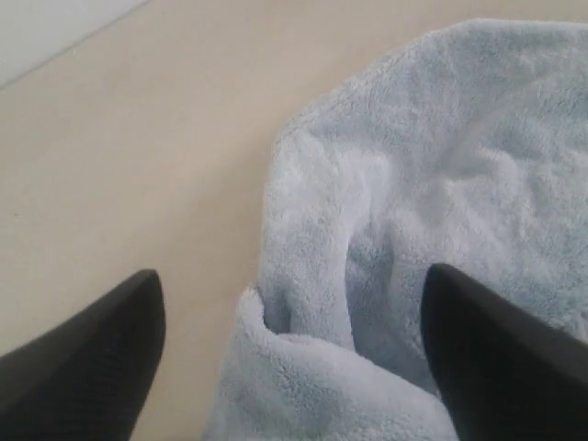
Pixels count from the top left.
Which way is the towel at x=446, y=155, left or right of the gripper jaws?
right
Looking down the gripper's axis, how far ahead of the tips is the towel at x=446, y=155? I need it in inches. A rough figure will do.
6 inches
